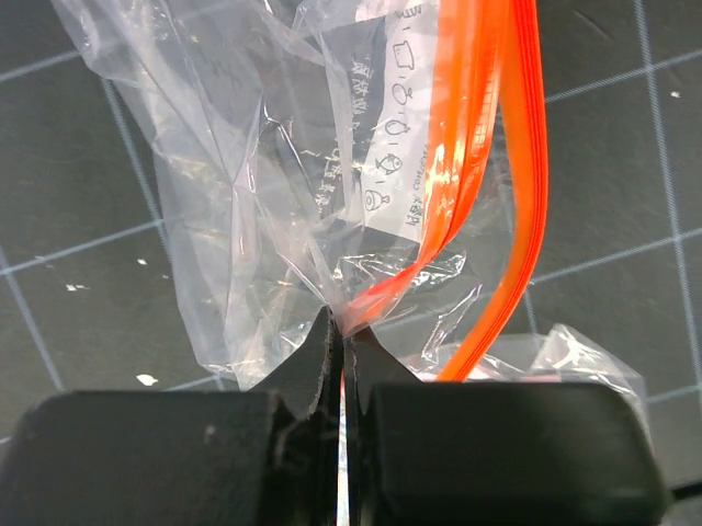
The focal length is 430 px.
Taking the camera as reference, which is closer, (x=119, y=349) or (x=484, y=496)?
(x=484, y=496)

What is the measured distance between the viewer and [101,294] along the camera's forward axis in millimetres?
276

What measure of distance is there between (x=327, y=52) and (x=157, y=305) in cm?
18.9

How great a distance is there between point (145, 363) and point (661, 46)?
0.380 m

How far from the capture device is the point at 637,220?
0.902ft

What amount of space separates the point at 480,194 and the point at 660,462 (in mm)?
239

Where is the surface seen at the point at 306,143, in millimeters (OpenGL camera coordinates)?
(-27, 73, -255)

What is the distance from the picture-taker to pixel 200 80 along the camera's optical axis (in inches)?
10.00

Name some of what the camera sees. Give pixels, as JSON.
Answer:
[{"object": "narrow orange-red zipper strip", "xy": [516, 164]}]

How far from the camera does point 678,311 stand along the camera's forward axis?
0.287 m

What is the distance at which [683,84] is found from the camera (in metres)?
0.260

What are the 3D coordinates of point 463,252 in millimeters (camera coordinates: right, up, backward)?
(71, 8, -274)

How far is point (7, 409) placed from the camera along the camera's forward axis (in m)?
0.289

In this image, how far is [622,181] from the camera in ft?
0.886

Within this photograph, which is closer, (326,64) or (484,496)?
(484,496)

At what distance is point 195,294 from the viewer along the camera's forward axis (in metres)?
0.278

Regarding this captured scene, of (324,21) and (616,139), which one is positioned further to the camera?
(616,139)

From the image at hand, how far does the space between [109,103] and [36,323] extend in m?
0.150
